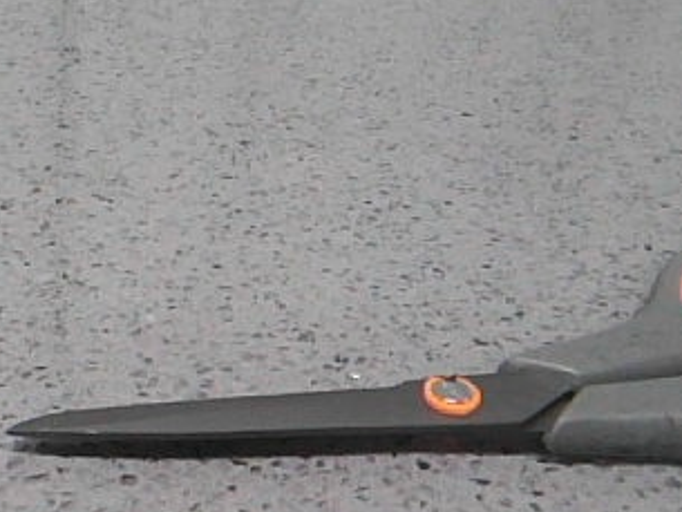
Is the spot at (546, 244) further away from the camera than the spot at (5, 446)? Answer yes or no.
Yes.
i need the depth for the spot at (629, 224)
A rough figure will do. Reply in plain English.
It's about 12 inches away.
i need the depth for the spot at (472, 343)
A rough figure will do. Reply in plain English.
It's 10 inches away.
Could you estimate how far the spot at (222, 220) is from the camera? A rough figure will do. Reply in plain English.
Depth: 11 inches.
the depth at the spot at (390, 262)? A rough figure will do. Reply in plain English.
10 inches from the camera.
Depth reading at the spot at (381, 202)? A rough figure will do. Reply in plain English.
11 inches, roughly.
